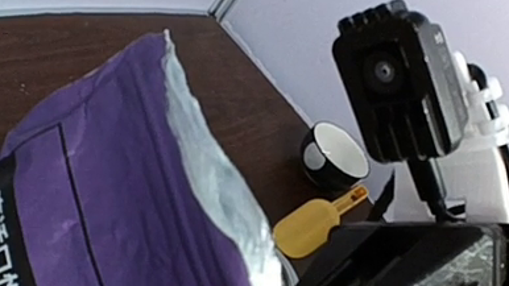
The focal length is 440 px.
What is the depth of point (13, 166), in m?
0.122
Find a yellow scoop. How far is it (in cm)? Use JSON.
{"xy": [302, 231], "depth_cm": 57.5}
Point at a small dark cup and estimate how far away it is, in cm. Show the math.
Position in the image: (334, 161)
Endpoints: (307, 134), (357, 183)
Apparent size = √((357 - 307)² + (183 - 134)²) = 70 px
Physical size ≈ 10.5 cm
Distance from the camera = focal length · physical size / apparent size = 440 · 10.5 / 70 = 66.0 cm
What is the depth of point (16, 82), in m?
0.442
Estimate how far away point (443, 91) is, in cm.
13.5
